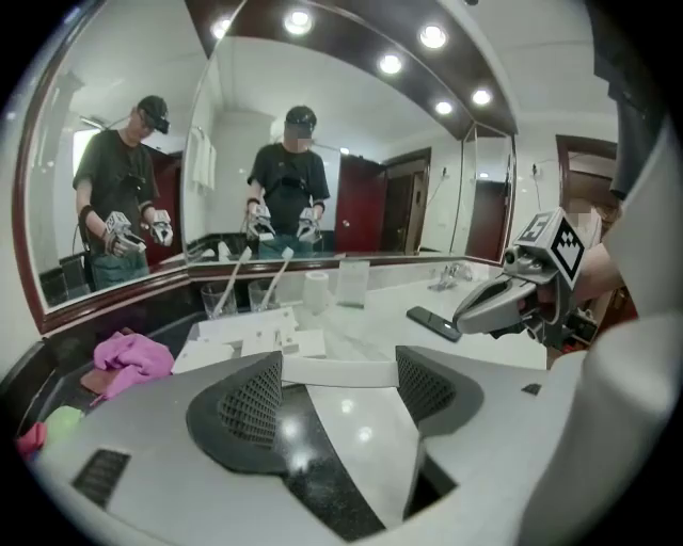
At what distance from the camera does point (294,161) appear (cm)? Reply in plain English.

The depth is 73.1 cm.

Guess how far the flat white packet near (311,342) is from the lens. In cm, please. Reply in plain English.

About 25.7 cm.

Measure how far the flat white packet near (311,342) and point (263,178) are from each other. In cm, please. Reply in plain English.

That's roughly 83.0 cm.

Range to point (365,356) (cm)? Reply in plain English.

30.3 cm from the camera.

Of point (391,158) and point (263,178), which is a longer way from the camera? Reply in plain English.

Point (391,158) is further away.

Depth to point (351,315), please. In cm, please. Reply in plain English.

45.1 cm.

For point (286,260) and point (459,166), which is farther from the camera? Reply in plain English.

It would be point (459,166).

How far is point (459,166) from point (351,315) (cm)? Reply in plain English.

Roughly 165.3 cm in a straight line.

